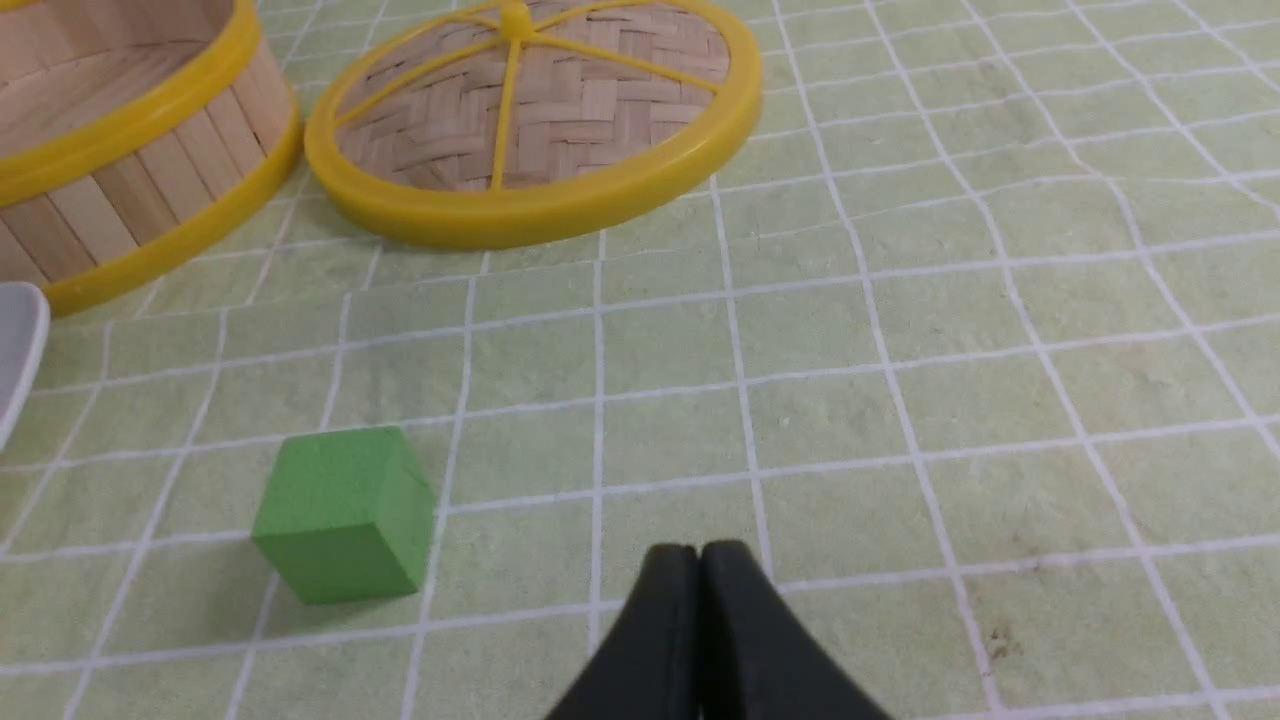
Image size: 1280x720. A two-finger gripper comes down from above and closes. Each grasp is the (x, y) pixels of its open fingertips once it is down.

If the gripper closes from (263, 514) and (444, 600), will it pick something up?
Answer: Yes

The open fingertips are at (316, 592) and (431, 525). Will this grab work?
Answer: No

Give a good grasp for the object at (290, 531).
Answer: [[252, 634], [486, 489]]

